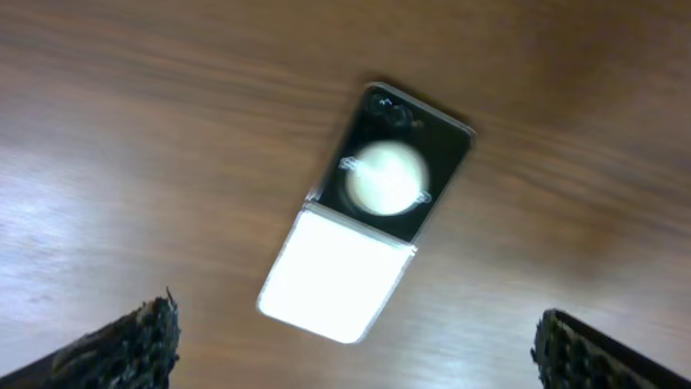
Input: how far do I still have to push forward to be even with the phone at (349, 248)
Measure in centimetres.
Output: 13.4 cm ahead.
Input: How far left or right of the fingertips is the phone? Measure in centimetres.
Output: For the phone: 0.9 cm to the left.
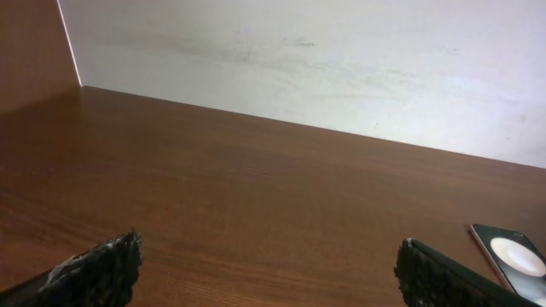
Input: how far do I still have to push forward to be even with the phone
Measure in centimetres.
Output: 17.6 cm ahead.
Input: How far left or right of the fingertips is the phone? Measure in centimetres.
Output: For the phone: 29.9 cm to the right.
